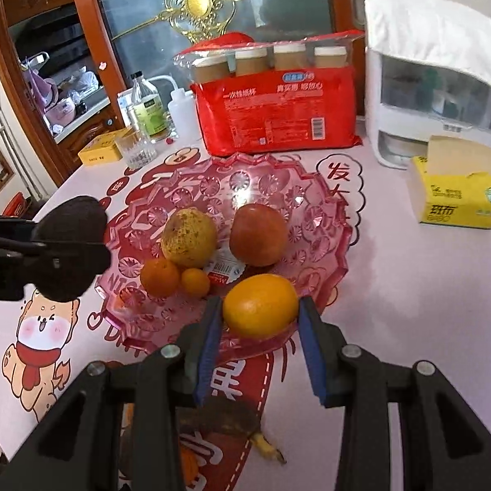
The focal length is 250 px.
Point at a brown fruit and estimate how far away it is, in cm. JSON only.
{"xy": [257, 241], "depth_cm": 26.1}
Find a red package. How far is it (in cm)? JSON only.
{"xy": [299, 108], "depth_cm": 38.4}
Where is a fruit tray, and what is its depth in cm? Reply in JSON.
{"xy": [216, 185], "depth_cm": 34.8}
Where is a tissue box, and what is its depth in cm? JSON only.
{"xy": [456, 187], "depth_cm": 25.5}
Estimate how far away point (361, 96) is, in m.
0.439
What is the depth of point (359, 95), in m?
0.439
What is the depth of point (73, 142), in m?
1.149
